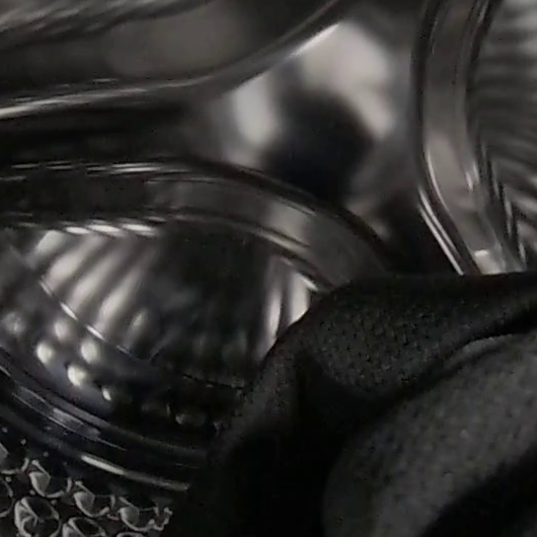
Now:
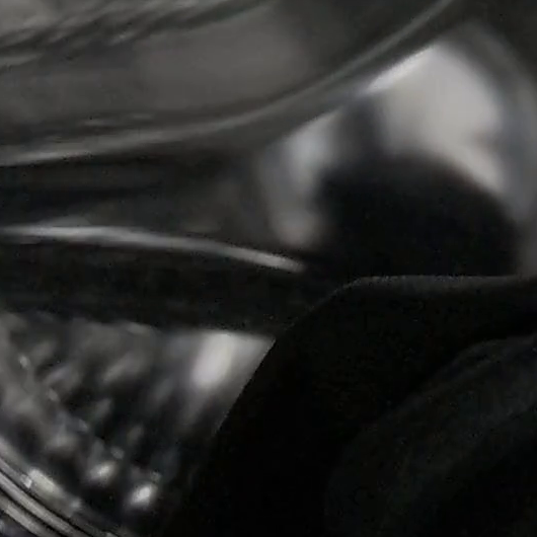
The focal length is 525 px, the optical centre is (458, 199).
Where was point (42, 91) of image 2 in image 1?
[35, 51]
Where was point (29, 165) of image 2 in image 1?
[25, 109]
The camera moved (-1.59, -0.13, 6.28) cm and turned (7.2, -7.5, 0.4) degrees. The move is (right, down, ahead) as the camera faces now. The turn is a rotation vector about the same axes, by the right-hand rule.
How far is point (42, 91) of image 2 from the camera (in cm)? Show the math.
Same point in image 1: (35, 51)
Lens distortion: too large to triangulate
Estimated depth ~ 13.7 cm
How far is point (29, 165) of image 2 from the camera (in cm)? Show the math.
Same point in image 1: (25, 109)
Lens distortion: too large to triangulate
Estimated depth ~ 14.1 cm
